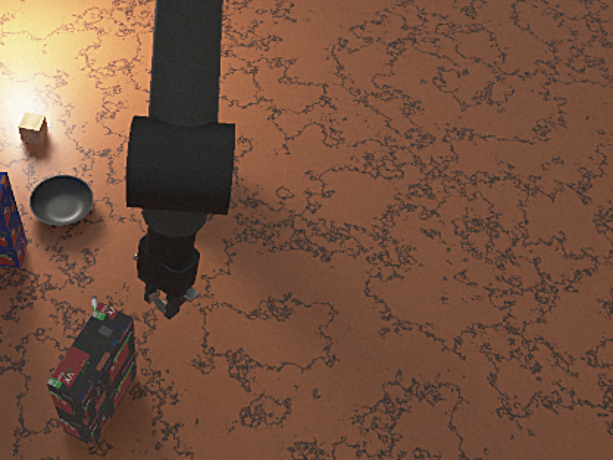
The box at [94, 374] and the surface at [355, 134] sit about 0.9m from each other.
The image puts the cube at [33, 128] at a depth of 1.3m.
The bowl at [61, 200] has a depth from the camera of 1.3m.
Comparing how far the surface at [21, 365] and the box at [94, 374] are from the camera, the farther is the surface at [21, 365].
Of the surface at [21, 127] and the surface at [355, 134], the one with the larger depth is the surface at [355, 134].
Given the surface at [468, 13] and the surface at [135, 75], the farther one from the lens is the surface at [468, 13].
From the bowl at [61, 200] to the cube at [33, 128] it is 0.2m.
